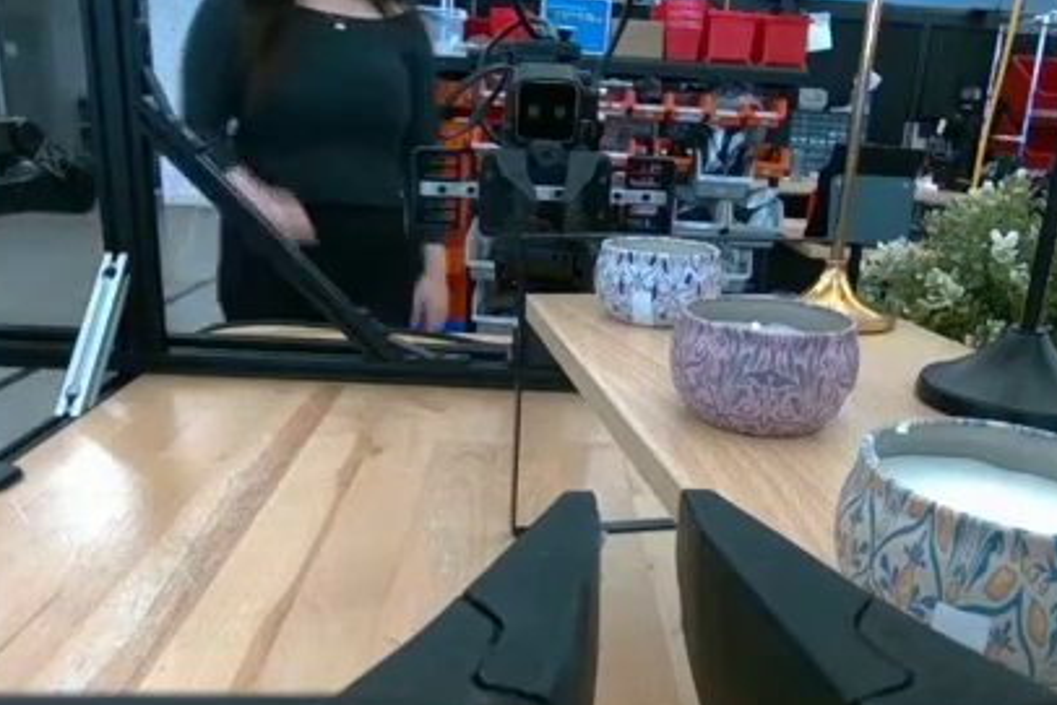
Consider the small patterned candle cup @ (766,352). Is the black candlestick @ (1014,383) to its right or its left in the image?
Answer: Right.
Imagine the robot picked up the brass candlestick @ (876,321) and placed it at the small patterned candle cup @ (766,352). Would it have moved the object closer to the camera or farther from the camera?
Answer: Closer.
Is the small patterned candle cup @ (766,352) wider than 100 millimeters in width?
Answer: No.
Say right or left: which way should the brass candlestick @ (876,321) move to be centred horizontally in this photo?
Answer: Left.
